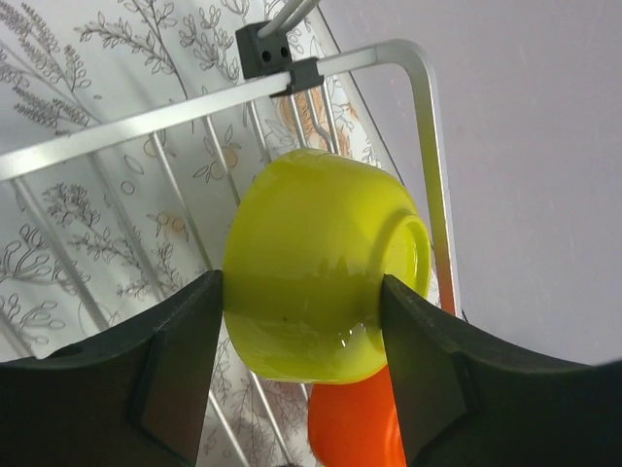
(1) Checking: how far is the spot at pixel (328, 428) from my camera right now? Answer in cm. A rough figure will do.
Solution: 21 centimeters.
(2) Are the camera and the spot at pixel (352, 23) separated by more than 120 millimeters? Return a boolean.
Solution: True
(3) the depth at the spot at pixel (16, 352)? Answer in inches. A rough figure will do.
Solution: 6 inches.
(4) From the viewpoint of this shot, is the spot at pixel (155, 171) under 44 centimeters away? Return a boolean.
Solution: True
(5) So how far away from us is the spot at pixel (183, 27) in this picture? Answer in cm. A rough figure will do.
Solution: 19 centimeters.
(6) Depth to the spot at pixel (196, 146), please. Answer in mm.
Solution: 200 millimeters.
